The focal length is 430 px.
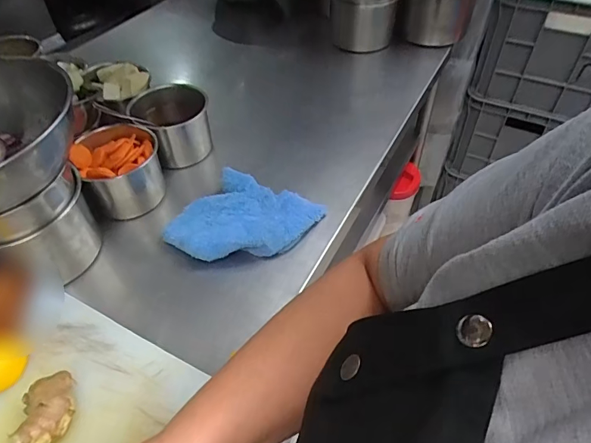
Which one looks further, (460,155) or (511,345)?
(460,155)

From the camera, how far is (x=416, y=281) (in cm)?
28.3

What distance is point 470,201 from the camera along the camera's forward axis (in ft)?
0.825

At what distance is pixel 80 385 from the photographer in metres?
0.417

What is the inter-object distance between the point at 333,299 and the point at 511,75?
45.30 inches

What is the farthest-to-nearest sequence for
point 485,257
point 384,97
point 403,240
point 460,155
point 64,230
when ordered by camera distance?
point 460,155
point 384,97
point 64,230
point 403,240
point 485,257

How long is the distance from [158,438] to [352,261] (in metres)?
0.192

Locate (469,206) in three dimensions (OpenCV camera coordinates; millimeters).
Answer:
(101, -8, 249)

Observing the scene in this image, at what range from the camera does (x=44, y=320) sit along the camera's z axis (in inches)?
18.28

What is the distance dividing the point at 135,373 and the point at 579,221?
407 mm

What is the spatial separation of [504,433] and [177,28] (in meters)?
1.216

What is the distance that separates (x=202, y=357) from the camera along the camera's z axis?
533 millimetres

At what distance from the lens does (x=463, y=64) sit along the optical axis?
1.266 meters

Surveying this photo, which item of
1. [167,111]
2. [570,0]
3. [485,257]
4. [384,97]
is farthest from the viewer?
[570,0]

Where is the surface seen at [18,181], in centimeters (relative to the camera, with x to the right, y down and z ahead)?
(-26.5, -3.8, 41.0)

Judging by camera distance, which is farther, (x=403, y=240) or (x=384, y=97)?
(x=384, y=97)

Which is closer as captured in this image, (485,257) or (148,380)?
(485,257)

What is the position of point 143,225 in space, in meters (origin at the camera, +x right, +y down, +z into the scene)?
(-0.222, 0.006, 0.626)

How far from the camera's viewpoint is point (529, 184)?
20.9 cm

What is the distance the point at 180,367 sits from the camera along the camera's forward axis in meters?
0.432

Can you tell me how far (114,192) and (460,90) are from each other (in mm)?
1116

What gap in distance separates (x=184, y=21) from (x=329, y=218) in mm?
770

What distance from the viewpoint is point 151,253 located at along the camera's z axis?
2.156ft
